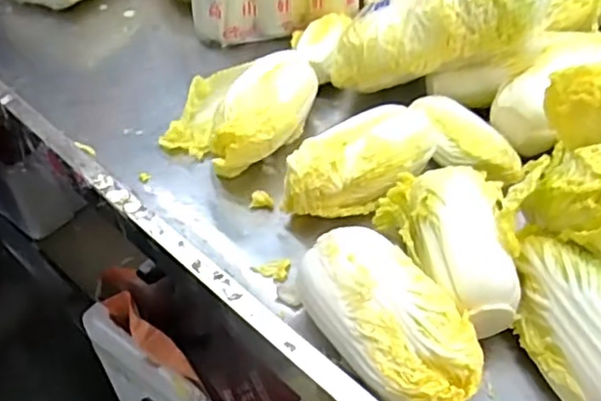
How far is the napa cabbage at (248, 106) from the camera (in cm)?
60.7
